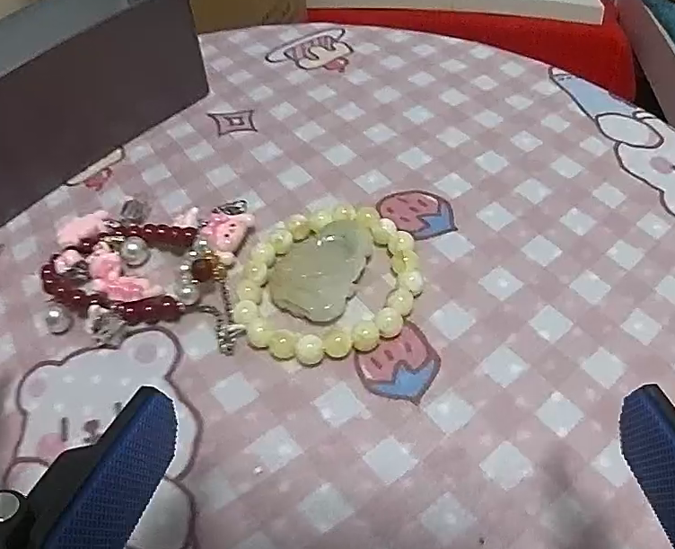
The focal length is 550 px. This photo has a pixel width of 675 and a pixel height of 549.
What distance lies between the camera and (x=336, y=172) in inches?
9.42

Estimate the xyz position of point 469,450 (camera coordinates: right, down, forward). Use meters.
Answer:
(0.038, 0.052, 0.155)

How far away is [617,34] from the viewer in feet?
3.41

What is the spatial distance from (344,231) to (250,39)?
19.2 cm

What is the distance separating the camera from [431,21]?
1110 millimetres

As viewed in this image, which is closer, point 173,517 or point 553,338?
point 173,517

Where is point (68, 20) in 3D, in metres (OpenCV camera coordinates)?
(-0.172, -0.152, 0.290)

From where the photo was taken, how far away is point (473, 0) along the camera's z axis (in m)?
1.09

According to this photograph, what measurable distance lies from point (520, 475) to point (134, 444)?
0.351 feet

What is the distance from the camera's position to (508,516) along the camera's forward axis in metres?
0.14

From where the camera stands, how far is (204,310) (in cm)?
19.7

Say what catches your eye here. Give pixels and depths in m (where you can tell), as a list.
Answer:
- pink checked tablecloth (489, 192): 0.223 m
- grey open box (67, 89): 0.233 m
- pale yellow bead bracelet (311, 349)

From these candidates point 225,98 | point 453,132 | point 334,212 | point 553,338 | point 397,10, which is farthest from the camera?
point 397,10

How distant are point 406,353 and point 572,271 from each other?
71mm

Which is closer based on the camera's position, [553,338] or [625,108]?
[553,338]

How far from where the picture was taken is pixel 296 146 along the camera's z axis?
0.25 meters

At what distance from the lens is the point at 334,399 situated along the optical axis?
170mm

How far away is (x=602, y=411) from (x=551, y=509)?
0.04m
